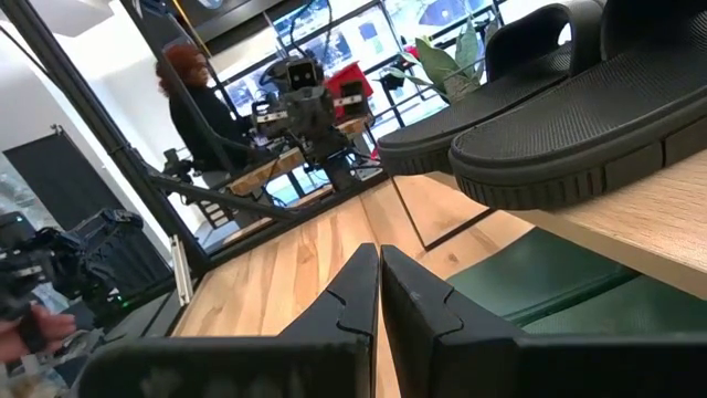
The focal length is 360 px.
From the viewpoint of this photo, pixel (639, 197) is 5 in away.
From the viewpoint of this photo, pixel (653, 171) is 6 in away.
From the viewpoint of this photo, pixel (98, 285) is 32 in away.
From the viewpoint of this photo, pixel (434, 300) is 3 in away.
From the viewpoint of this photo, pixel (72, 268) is 30 in away.
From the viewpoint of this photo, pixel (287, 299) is 20 in away.
